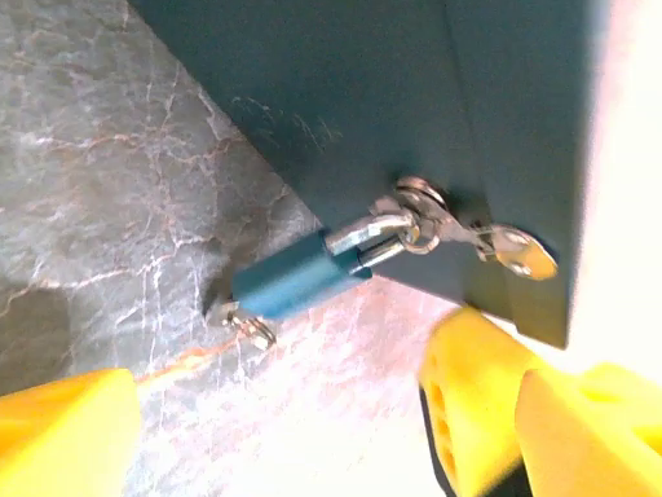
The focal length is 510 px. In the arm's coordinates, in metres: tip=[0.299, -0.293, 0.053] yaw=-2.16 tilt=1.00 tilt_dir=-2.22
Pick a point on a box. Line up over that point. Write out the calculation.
Box: at (339, 36)
Going straight down, the gripper lands at: (167, 313)
Gap right in the picture ≈ 0.007 m
Gap up in the picture ≈ 0.062 m
Picture right, in the arm's axes = (cos(yaw), sin(yaw)) = (cos(-2.16), sin(-2.16)) = (-0.556, -0.831)
Picture up, in the arm's axes = (-sin(yaw), cos(yaw)) = (0.831, -0.556)
Move = gap right · picture right + gap up · picture up = 0.007 · (-0.556, -0.831) + 0.062 · (0.831, -0.556) = (0.048, -0.040) m
Goal = tip + move = (0.299, -0.293) + (0.048, -0.040) = (0.347, -0.333) m
Distance to move = √(0.048² + (-0.040)²) = 0.062 m
Already lined up (within 0.02 m)? 0.062 ≥ 0.02, so no
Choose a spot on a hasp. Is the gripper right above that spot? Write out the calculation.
Hasp: at (424, 205)
Going straight down, the gripper lands at: (167, 313)
Gap right in the picture ≈ 0.027 m
Gap up in the picture ≈ 0.029 m
Picture right, in the arm's axes = (cos(yaw), sin(yaw)) = (cos(-2.16), sin(-2.16)) = (-0.556, -0.831)
Picture up, in the arm's axes = (-sin(yaw), cos(yaw)) = (0.831, -0.556)
Move = gap right · picture right + gap up · picture up = 0.027 · (-0.556, -0.831) + 0.029 · (0.831, -0.556) = (0.009, -0.039) m
Goal = tip + move = (0.299, -0.293) + (0.009, -0.039) = (0.308, -0.332) m
Distance to move = √(0.009² + (-0.039)²) = 0.040 m
Lined up (within 0.02 m)? 0.040 ≥ 0.02, so no
